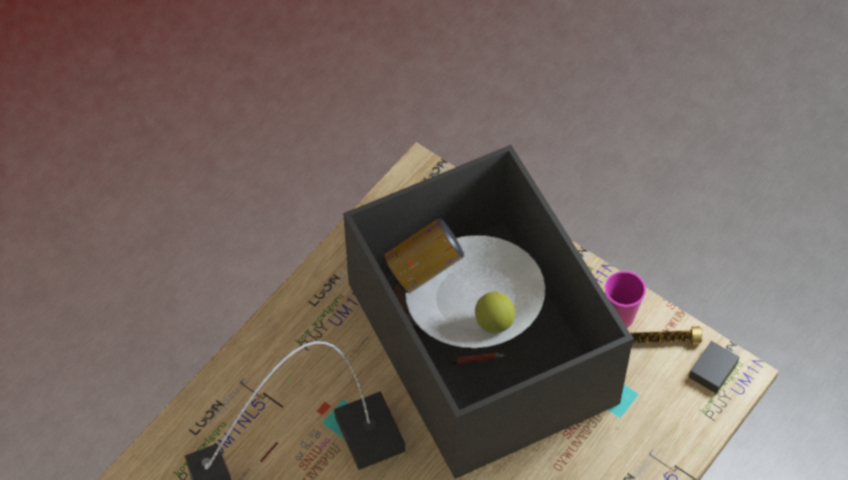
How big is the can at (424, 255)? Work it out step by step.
True span: about 11.2 cm
Edge pixels: (393, 276), (453, 236)
Apparent span = sqrt((453 - 393)^2 + (276 - 236)^2) = 72 px
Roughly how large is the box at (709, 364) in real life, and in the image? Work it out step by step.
True span: about 5.8 cm
Edge pixels: (699, 357), (728, 377)
Apparent span = sqrt((728 - 699)^2 + (377 - 357)^2) = 35 px
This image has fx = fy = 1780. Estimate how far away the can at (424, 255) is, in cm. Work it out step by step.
Depth = focal length * true span / apparent span = 1780 * 11.2 / 72 = 276.9 cm
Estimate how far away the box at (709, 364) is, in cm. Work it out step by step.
Depth = focal length * true span / apparent span = 1780 * 5.8 / 35 = 295.0 cm
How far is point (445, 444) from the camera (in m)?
2.772
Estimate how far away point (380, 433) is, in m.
2.815
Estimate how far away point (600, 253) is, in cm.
375.3
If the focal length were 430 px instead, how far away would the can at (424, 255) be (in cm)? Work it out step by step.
Depth = focal length * true span / apparent span = 430 * 11.2 / 72 = 66.9 cm
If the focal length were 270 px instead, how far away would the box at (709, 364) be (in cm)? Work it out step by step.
Depth = focal length * true span / apparent span = 270 * 5.8 / 35 = 44.7 cm
